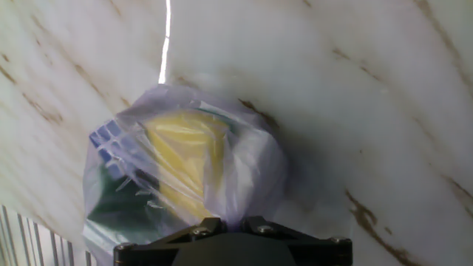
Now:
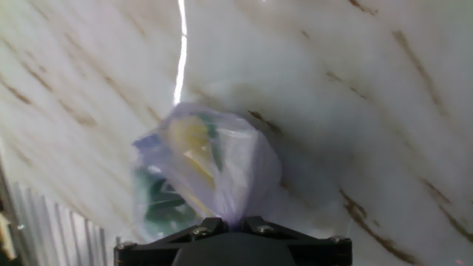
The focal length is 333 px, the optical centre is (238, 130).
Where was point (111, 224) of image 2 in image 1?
[78, 237]
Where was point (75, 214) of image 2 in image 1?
[40, 226]
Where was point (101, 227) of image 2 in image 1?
[69, 241]
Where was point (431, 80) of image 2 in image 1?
[457, 56]
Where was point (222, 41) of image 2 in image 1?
[211, 17]
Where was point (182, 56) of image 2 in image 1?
[164, 37]
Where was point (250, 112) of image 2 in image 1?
[241, 101]
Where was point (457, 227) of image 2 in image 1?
out of view
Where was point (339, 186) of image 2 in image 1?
[344, 187]
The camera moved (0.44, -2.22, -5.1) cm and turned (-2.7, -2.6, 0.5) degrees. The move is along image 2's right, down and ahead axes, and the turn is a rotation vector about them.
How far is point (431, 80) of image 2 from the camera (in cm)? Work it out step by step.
Match in image 1: (457, 56)
Lens distortion: small
Corrected for the turn = (457, 56) rotated by (2.7, 2.6, -0.5) degrees = (481, 35)
Disparity in x = 481 − 431 = 50 px
Pixels from centre = 481 − 238 = 243 px
Depth = (focal length × move right − pixels from centre × move ahead) ÷ disparity = (333 × 0.44 − 243 × (-5.1)) ÷ 50 = (146.52 − (-1239.3)) ÷ 50 = 1385.82 ÷ 50 = 27.7 cm
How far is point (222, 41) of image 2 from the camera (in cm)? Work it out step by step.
Match in image 1: (211, 17)
Lens distortion: small
Corrected for the turn = (211, 17) rotated by (2.7, 2.6, -0.5) degrees = (225, 0)
Disparity in y = 0 − 41 = -41 px
Pixels from centre = 0 − 130 = -130 px
Depth = (focal length × move down − pixels from centre × move ahead) ÷ disparity = (333 × (-2.22) − (-130) × (-5.1)) ÷ (-41) = (-739.26 − 663) ÷ (-41) = -1402.26 ÷ (-41) = 34.2 cm
